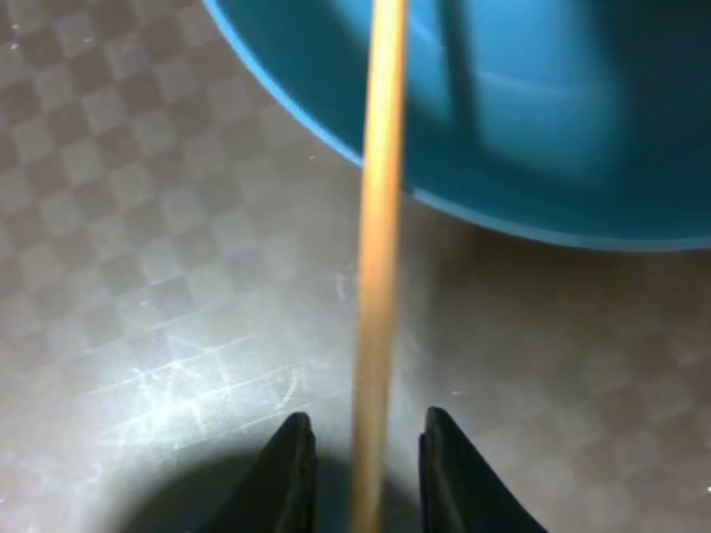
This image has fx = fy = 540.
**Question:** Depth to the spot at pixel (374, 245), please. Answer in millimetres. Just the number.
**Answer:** 95

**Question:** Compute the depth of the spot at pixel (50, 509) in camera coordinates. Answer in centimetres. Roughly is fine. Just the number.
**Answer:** 17

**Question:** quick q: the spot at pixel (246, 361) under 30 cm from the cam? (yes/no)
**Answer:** yes

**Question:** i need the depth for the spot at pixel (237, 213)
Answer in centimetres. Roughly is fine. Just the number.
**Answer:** 16

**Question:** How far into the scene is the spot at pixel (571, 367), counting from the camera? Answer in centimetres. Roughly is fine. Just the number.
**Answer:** 15

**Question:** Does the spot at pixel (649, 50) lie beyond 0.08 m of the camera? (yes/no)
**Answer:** yes

